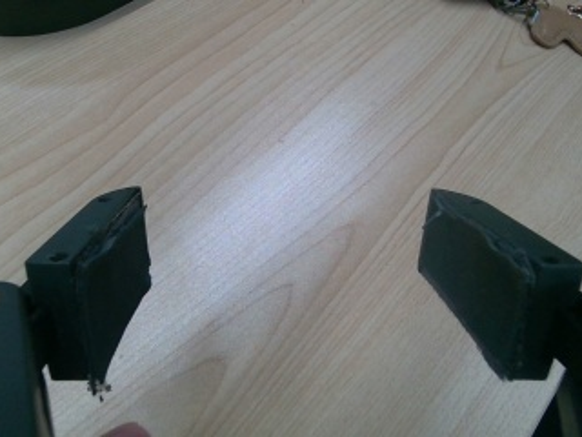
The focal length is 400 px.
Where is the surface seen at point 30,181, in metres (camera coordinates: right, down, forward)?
(-0.118, -0.017, 0.169)

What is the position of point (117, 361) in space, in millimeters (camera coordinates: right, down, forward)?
(-65, 53, 142)

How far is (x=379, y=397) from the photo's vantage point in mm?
149

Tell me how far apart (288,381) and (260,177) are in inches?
3.51

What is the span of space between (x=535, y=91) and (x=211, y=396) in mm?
231

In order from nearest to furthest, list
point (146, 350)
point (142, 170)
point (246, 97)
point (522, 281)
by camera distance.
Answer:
1. point (522, 281)
2. point (146, 350)
3. point (142, 170)
4. point (246, 97)

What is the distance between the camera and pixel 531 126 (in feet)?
0.72

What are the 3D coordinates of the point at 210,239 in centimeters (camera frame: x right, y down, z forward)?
(-3.5, 0.9, 16.8)

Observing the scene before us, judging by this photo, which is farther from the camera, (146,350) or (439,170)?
(439,170)

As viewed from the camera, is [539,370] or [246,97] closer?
[539,370]

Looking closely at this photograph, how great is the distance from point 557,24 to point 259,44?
186mm

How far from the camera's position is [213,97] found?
0.664 feet

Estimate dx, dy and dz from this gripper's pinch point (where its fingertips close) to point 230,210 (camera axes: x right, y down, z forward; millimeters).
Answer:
(-24, 1, 68)

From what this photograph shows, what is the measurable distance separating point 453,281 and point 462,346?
0.08m

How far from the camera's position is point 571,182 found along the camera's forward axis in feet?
0.67

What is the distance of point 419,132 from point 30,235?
190 millimetres

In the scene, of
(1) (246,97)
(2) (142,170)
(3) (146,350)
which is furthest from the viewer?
(1) (246,97)

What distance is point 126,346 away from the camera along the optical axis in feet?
0.48

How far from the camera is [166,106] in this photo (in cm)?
19.6

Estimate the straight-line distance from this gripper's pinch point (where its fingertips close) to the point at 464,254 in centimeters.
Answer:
4.7

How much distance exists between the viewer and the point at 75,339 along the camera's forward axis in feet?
0.23

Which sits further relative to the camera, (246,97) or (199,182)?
(246,97)

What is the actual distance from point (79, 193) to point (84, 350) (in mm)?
118

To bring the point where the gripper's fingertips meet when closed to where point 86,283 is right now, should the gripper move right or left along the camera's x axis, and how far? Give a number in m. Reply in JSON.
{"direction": "left", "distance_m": 0.034}

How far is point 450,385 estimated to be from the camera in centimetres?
15.5

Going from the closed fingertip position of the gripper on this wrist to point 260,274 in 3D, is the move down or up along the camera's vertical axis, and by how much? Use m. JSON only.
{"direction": "down", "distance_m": 0.028}

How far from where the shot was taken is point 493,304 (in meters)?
0.09
